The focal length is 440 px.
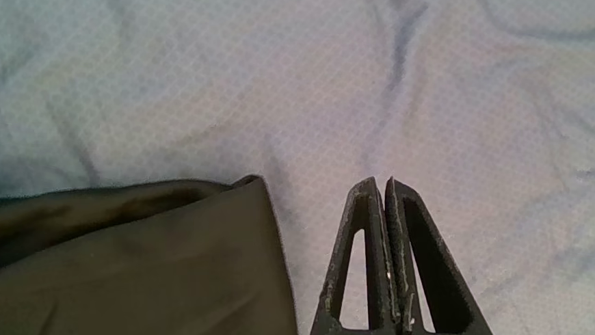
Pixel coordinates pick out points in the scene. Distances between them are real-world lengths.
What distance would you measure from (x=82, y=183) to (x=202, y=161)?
87 mm

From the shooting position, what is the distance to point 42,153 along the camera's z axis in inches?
12.97

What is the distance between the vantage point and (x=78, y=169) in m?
0.335

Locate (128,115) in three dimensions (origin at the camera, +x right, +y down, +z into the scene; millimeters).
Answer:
(-119, -36, 329)

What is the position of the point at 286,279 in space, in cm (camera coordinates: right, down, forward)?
(-0.9, 8.5, 33.2)

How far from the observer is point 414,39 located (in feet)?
1.102

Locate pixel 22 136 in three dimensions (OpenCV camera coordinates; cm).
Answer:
(-18.9, -2.1, 32.5)

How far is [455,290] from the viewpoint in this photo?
9.0 centimetres

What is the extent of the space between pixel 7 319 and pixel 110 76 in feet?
0.608

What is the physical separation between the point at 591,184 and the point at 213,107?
34.6cm

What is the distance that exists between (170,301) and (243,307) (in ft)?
0.175

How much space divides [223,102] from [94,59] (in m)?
0.089

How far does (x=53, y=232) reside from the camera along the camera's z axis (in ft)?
1.060

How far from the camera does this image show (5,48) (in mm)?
314

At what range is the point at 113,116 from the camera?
32.8 centimetres

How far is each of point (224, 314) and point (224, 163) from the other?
11.4cm

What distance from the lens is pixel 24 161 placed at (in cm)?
32.9

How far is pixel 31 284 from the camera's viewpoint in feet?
1.040
